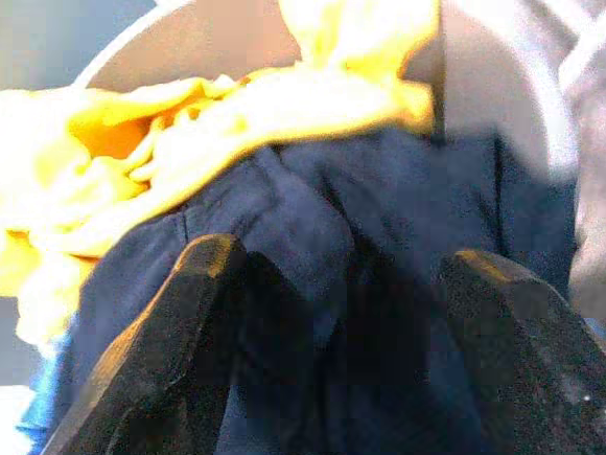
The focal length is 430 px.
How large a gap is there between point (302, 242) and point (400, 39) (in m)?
0.208

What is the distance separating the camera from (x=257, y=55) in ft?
1.141

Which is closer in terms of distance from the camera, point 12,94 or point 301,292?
point 301,292

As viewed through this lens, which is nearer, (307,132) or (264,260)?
(264,260)

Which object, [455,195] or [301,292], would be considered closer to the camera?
[301,292]

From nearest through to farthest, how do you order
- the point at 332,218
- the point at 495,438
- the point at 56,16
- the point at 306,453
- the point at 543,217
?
the point at 495,438 → the point at 306,453 → the point at 332,218 → the point at 543,217 → the point at 56,16

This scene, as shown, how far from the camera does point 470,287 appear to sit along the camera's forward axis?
0.282 ft

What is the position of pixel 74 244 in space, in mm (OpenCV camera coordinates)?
(-88, 7, 166)

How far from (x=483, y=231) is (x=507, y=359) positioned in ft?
0.281

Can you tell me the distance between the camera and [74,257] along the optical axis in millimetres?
172

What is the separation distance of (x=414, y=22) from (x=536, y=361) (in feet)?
0.833

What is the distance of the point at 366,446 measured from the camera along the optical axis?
10.2cm

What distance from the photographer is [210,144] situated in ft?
0.544

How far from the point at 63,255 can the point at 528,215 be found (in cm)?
18.2

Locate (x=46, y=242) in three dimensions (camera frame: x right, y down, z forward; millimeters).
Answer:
(-103, 6, 173)

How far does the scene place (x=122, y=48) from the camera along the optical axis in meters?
0.302

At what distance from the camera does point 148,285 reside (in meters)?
0.131

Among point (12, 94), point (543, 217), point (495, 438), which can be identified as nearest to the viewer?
point (495, 438)

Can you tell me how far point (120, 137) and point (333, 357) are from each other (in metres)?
0.154

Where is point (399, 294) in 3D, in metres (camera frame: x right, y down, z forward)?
(0.028, 0.019, 0.120)

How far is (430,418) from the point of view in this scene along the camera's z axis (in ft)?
0.346

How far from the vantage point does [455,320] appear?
0.096 meters

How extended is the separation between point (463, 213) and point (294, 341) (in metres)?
0.083
